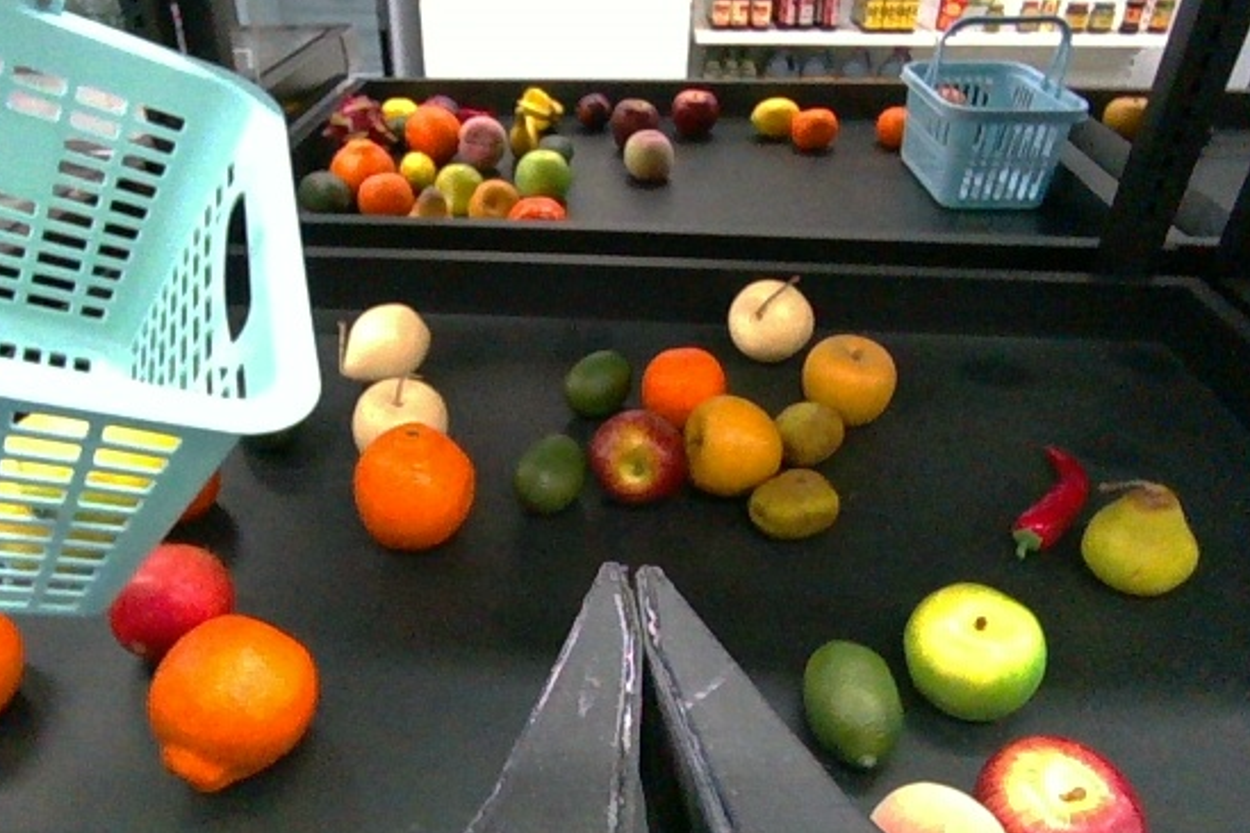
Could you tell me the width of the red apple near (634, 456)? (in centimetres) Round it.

about 8 cm

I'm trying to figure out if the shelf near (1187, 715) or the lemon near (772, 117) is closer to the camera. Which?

the shelf

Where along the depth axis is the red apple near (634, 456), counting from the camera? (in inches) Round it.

about 30 in

